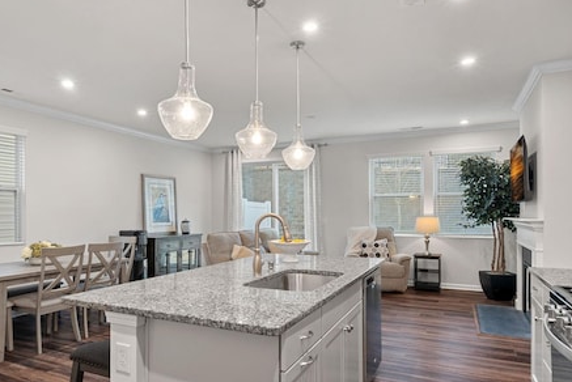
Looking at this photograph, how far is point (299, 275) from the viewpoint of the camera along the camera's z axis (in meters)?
2.94

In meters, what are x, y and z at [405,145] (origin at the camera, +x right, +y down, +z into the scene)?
(2.01, -0.77, 7.52)

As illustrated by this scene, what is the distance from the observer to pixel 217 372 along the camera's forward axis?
1.61 meters

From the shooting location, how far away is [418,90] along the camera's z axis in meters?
4.97

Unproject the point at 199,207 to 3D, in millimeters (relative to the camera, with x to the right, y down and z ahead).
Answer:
(-1738, 330, 8249)

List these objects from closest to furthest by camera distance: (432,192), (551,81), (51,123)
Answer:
(551,81) < (51,123) < (432,192)

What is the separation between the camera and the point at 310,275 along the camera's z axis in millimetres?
2909

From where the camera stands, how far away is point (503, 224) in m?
6.30

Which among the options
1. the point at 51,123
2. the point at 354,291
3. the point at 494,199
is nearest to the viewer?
the point at 354,291

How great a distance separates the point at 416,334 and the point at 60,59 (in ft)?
14.4

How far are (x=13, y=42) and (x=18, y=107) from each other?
1985 millimetres

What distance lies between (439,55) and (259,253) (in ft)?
7.85

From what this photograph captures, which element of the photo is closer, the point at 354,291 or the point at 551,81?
the point at 354,291

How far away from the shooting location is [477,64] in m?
4.13

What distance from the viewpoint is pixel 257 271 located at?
272 centimetres

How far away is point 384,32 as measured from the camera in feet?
10.8

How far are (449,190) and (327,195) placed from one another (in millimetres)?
2026

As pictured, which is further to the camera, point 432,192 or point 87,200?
point 432,192

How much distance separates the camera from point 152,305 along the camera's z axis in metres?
1.73

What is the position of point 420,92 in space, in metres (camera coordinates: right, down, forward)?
(1.51, -1.12, 5.03)

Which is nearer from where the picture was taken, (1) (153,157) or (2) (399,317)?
(2) (399,317)

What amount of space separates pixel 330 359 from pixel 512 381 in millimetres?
1991

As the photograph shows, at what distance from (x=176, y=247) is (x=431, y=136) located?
4.65m
